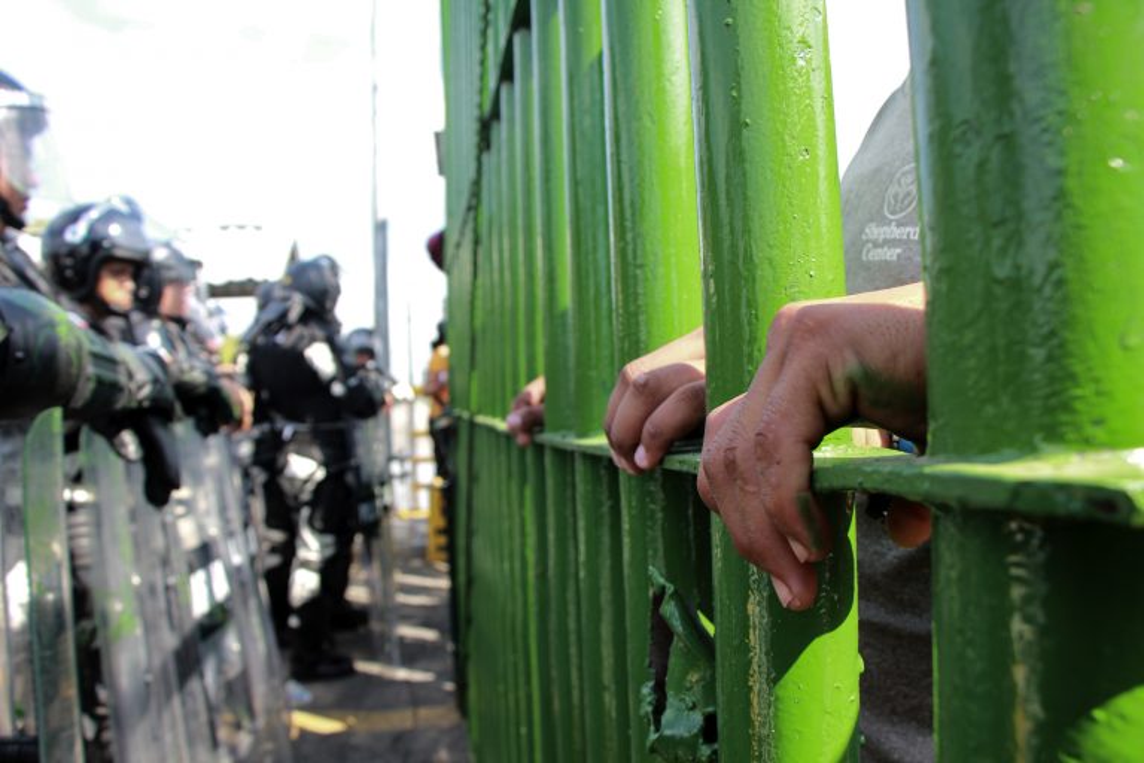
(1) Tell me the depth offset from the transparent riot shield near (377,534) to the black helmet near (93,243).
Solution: -1.39 m
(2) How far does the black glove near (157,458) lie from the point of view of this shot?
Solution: 2.82 m
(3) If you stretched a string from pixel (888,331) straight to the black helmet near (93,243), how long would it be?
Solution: 2.80 m
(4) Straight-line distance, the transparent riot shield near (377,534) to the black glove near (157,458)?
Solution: 2.12 m
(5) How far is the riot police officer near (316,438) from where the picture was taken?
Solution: 4.88 m
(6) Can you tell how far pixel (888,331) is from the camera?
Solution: 1.31 m
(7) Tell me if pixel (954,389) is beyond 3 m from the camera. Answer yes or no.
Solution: No
